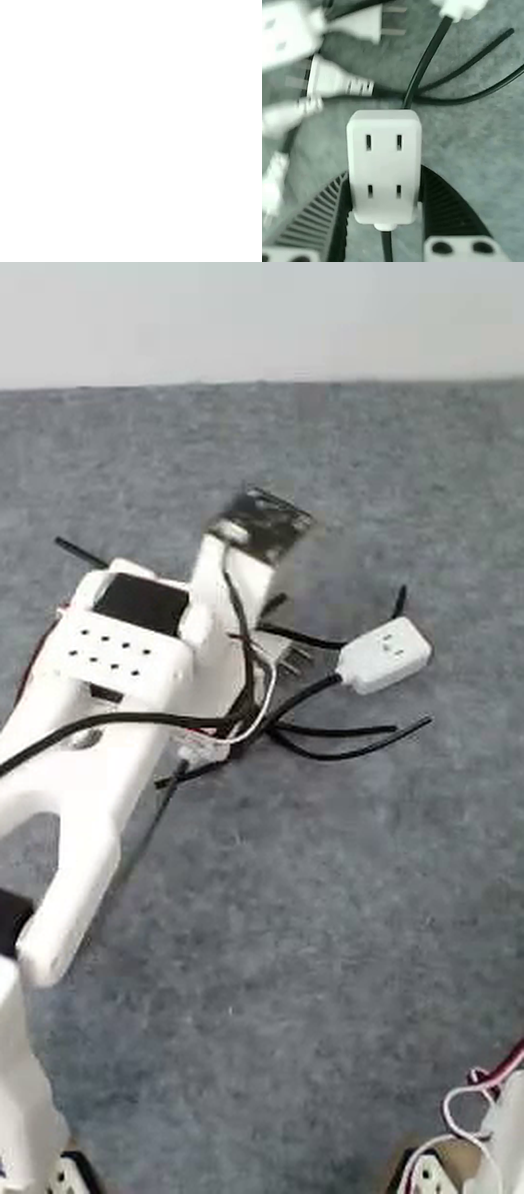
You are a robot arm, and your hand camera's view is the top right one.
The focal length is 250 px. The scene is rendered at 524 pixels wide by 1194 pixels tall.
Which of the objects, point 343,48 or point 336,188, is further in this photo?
point 343,48

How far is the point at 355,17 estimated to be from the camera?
5.38 inches

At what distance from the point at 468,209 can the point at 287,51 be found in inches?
4.58

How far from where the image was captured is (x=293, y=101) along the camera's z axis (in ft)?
0.516

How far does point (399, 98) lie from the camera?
0.155m

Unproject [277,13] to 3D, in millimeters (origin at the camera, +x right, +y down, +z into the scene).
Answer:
(-58, -59, 123)

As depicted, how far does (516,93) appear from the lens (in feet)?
0.514

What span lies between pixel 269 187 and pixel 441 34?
5.49 inches

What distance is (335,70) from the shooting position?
0.150 metres

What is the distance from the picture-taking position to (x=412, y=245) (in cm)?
17.8

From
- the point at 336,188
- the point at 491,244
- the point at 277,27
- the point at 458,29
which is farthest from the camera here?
the point at 458,29

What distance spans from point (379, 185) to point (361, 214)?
17 millimetres

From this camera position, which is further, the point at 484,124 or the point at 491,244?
the point at 484,124

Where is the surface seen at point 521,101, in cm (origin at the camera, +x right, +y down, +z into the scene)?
(8.1, -1.9, 15.8)

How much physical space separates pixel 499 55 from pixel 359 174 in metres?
0.113

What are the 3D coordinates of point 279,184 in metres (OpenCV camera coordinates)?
(-0.073, 0.035, 0.158)

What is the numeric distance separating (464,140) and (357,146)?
0.088 m

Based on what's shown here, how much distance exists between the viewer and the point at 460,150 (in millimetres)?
164

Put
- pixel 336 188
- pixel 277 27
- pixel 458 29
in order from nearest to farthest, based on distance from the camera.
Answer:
pixel 336 188 → pixel 277 27 → pixel 458 29

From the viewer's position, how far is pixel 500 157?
0.542 ft

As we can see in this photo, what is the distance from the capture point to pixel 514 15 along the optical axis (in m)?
0.147

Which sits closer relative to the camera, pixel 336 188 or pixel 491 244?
pixel 491 244

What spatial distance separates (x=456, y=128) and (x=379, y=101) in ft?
0.173
